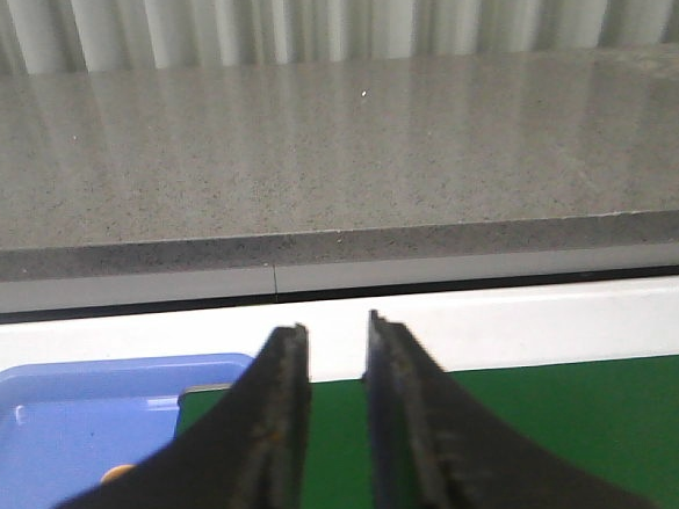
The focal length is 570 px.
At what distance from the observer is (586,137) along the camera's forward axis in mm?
750

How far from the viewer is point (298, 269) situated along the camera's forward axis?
620 mm

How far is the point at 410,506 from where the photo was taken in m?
0.076

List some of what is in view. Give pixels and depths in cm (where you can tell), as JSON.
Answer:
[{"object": "button", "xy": [115, 474]}, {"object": "blue tray", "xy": [33, 387], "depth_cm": 52.3}]

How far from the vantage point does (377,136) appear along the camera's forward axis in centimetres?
77.2

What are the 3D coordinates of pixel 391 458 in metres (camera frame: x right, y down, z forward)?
(0.008, 0.032, 0.092)

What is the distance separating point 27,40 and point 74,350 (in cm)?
65.2

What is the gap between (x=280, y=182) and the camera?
0.676m

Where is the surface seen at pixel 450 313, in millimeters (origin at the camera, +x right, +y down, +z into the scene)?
(119, 63, 617)

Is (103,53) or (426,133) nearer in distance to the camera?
(426,133)

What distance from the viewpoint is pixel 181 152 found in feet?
2.457

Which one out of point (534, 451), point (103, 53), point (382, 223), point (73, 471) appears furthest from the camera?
point (103, 53)

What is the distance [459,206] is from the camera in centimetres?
62.0

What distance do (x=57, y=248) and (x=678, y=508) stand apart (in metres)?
0.562

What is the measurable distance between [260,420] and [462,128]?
0.758 m

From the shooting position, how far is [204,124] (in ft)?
2.697

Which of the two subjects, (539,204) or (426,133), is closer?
(539,204)

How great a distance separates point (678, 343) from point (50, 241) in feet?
2.074
